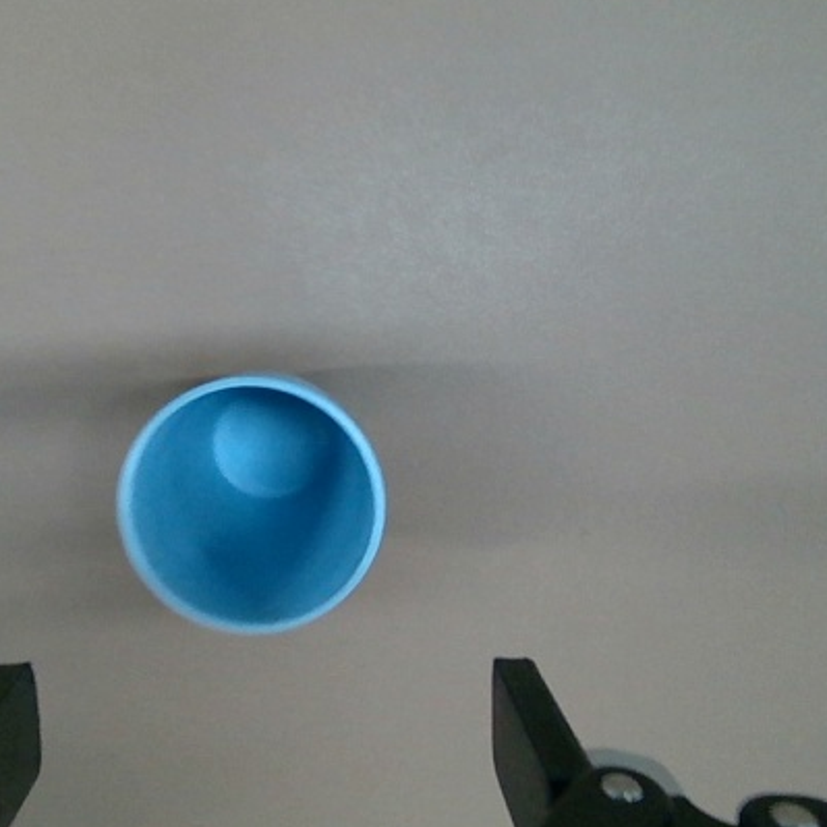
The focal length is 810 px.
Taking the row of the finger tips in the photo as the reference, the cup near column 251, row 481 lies above it.
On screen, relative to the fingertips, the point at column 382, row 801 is lower.
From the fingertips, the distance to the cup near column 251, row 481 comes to 19.2 cm.
